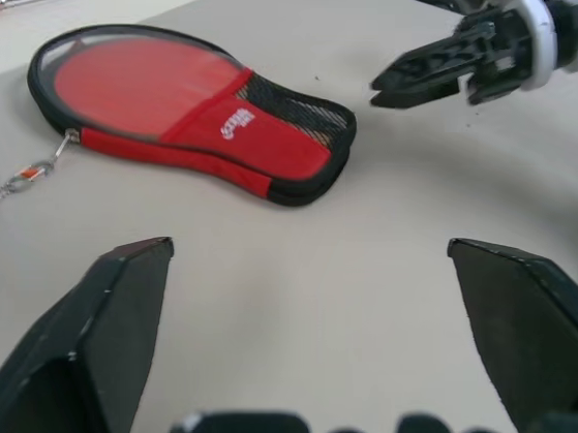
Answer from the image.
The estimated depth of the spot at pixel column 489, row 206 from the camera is 29.8 cm.
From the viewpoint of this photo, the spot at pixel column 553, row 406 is 6.7 cm away.
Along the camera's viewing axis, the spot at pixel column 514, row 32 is 25.3 cm out.
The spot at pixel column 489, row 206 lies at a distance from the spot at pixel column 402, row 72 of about 11.5 cm.
